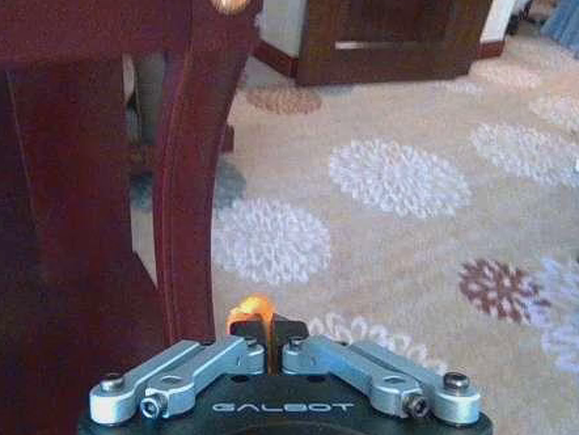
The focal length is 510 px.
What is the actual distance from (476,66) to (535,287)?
1.66m

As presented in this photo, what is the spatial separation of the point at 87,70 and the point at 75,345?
469 mm

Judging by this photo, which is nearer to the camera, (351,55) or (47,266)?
(47,266)

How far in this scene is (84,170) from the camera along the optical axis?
2.923 ft

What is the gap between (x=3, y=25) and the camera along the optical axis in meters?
0.32

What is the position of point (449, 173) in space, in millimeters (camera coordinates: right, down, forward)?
(509, -141, 1689)

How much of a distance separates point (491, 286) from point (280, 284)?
1.661ft

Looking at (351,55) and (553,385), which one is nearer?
(553,385)

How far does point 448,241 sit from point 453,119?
0.82 metres

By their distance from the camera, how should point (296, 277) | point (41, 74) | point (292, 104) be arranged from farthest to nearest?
point (292, 104) > point (296, 277) > point (41, 74)

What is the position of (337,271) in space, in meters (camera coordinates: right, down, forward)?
(0.111, 0.128, 1.227)

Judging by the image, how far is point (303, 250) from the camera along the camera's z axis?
1273mm

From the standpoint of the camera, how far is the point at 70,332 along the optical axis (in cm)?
88.2

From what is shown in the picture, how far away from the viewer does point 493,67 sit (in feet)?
8.64

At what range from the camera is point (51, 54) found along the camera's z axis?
354mm

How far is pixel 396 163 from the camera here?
1701mm

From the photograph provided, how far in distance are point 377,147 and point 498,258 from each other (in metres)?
0.59

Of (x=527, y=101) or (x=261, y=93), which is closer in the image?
(x=261, y=93)

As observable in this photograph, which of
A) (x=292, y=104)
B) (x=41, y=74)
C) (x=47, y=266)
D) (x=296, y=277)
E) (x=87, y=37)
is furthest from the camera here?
(x=292, y=104)

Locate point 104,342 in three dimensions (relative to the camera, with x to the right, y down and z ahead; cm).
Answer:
(-32.7, 22.2, 88.0)

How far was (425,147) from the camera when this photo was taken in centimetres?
181.8

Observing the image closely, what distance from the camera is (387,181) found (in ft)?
5.24

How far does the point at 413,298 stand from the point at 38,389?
2.615ft
